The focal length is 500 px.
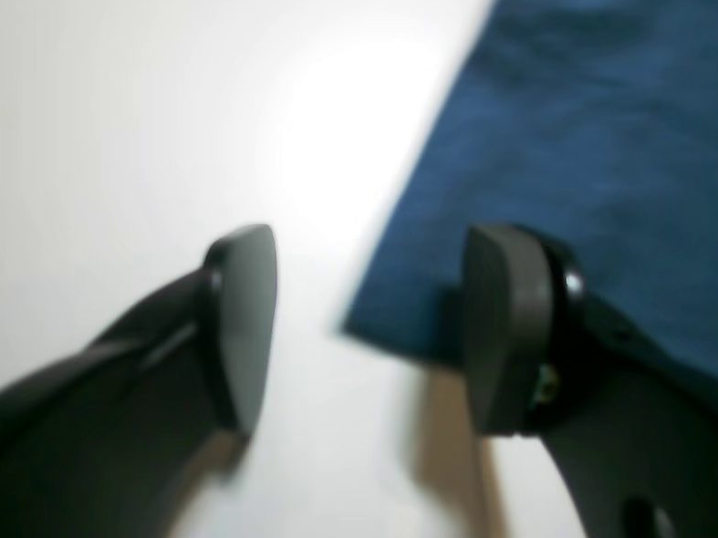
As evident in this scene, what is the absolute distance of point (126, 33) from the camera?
0.446 ft

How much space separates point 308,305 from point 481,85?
76 millimetres

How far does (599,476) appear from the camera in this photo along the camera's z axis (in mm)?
73

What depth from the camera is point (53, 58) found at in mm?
133

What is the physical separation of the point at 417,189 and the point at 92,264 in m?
0.082

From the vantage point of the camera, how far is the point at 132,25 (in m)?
0.137

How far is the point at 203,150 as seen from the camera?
12.9cm

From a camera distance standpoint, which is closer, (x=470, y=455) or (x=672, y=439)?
(x=672, y=439)

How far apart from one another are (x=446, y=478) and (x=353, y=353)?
0.036 m

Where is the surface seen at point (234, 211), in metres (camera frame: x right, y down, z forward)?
(-0.031, -0.014, 0.126)

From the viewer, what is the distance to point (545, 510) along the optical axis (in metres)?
0.111

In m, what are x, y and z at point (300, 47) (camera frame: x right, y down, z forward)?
(-0.016, -0.060, 0.137)

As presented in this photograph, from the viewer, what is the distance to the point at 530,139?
0.134m

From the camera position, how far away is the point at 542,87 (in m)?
0.138

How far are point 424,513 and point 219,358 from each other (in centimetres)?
6.2

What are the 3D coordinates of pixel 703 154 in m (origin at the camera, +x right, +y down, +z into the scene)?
(0.095, -0.031, 0.134)

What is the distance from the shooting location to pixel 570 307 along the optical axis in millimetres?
77

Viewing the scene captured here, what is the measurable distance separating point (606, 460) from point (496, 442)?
45mm

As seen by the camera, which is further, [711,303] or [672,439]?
[711,303]

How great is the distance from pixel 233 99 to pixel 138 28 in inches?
1.30

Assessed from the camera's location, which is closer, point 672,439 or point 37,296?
point 672,439
